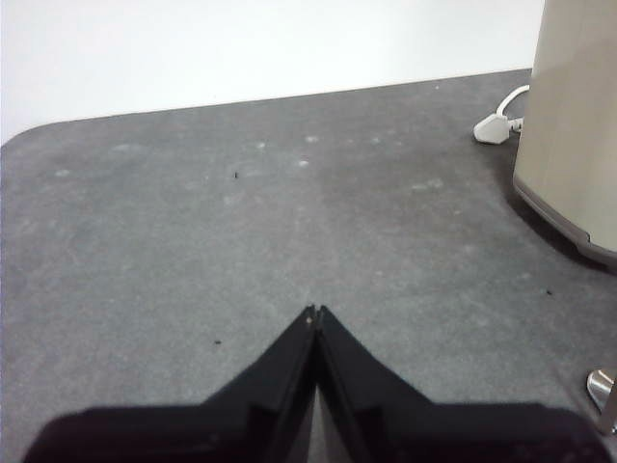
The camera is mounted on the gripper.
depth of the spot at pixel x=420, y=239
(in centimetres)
~35.9 cm
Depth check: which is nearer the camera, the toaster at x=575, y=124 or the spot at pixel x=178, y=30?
The toaster at x=575, y=124
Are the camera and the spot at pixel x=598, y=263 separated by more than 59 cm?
Nope
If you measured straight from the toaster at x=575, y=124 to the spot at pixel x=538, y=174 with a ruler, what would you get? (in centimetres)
~5.4 cm
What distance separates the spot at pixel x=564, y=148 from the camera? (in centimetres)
~30.3 cm
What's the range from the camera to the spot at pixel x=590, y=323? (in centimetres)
~27.1 cm
